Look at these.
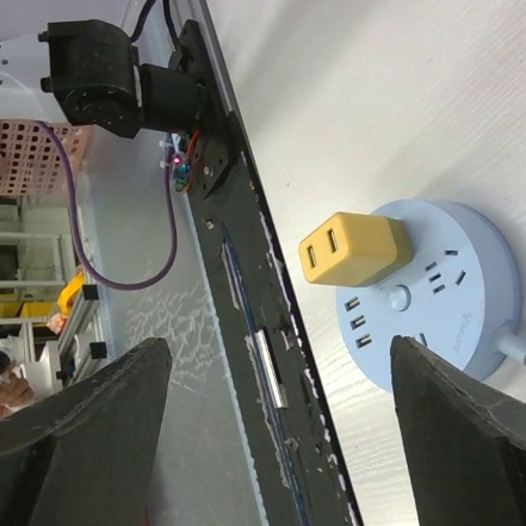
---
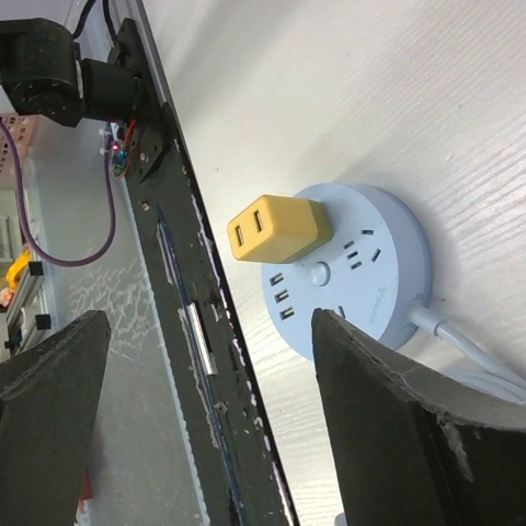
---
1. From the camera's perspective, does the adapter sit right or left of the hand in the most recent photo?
right
